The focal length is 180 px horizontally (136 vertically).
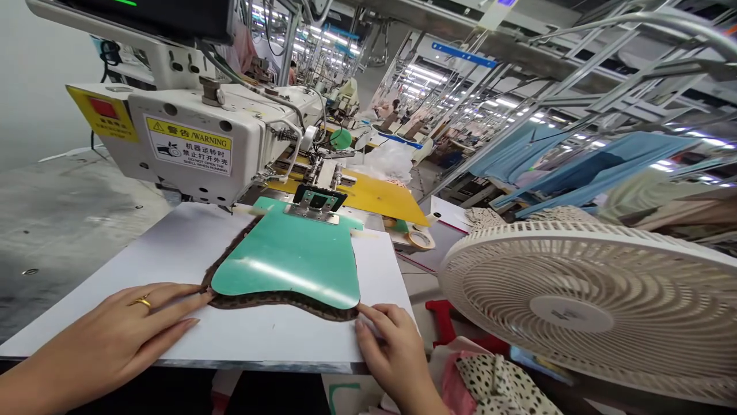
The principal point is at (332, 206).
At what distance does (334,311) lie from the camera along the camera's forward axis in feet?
0.903

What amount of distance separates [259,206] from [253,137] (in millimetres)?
213

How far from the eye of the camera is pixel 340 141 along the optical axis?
68.8cm

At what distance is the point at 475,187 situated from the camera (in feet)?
11.535

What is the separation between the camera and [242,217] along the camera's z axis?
14.32 inches

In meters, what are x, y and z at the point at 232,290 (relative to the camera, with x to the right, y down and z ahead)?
(-0.131, 0.147, 0.236)

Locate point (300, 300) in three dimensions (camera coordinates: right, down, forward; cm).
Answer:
(-4.8, 18.7, 27.0)

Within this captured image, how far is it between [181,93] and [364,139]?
0.723 meters

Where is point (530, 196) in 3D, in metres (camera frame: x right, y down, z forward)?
(1.822, -0.114, 1.650)

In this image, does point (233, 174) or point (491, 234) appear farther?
point (491, 234)

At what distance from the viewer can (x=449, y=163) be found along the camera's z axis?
4.845 m

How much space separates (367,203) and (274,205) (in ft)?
1.005

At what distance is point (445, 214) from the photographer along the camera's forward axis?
1229mm

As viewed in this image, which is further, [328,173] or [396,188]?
[396,188]

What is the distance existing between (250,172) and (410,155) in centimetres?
87.5

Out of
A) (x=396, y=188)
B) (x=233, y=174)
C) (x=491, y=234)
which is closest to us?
(x=233, y=174)

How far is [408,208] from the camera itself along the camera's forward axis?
647mm

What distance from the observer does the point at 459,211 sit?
1.339 metres

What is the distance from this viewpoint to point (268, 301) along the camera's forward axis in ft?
0.842

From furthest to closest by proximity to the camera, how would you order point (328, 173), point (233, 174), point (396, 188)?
point (396, 188), point (328, 173), point (233, 174)

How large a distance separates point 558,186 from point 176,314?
2.578m

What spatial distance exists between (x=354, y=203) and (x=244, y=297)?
403mm
